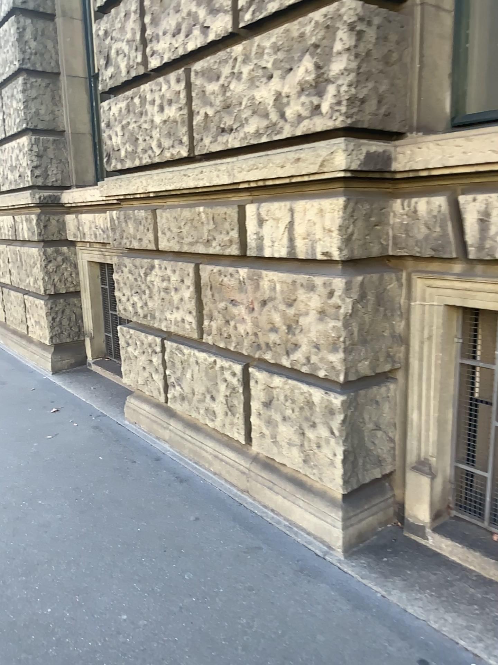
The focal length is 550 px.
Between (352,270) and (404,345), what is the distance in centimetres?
41

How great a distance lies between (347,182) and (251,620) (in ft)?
5.84

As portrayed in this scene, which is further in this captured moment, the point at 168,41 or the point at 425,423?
the point at 168,41

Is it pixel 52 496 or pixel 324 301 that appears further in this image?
pixel 52 496

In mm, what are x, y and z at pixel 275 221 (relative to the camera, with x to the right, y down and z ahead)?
(122, -471, 2482)

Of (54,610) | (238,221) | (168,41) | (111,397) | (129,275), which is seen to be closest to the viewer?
(54,610)

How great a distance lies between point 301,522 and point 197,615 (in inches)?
27.3

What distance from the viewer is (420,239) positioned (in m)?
2.22

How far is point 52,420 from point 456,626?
3.21m

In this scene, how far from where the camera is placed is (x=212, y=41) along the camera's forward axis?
268cm

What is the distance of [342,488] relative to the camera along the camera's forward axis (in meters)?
2.46

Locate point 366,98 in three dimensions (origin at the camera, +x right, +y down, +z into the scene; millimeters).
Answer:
(468, -897, 2180)

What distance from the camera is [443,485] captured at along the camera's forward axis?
253cm

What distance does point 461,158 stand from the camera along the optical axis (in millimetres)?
2004

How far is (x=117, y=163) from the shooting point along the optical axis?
358 cm

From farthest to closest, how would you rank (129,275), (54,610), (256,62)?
(129,275) → (256,62) → (54,610)

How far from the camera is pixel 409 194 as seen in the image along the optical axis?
223cm

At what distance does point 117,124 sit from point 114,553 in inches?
100

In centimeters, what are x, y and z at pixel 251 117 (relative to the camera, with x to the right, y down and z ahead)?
(2, -95, 251)

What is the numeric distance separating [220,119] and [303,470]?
1.74m

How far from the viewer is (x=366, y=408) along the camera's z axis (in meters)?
2.50

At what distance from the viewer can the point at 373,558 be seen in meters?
2.42

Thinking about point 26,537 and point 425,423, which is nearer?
point 425,423
